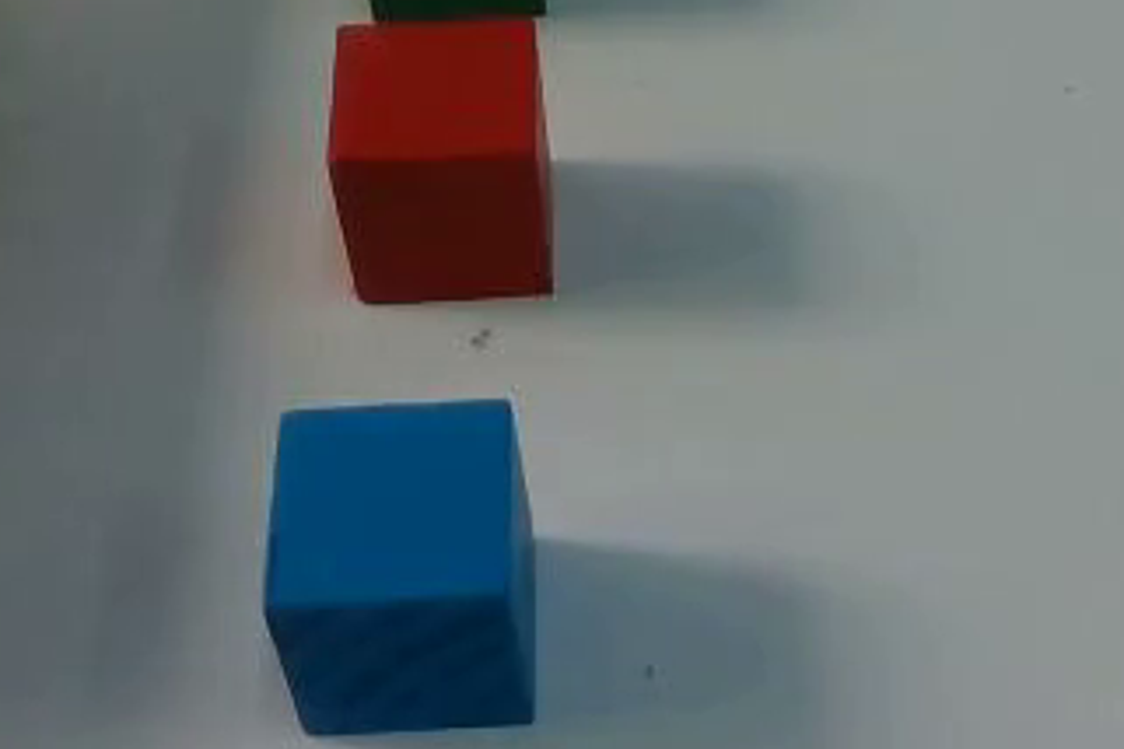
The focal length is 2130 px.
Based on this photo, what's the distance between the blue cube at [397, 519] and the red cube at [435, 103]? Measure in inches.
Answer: My estimate is 5 in.
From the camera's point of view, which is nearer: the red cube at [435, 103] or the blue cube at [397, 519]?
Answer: Should be the blue cube.
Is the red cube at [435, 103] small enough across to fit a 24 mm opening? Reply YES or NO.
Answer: NO
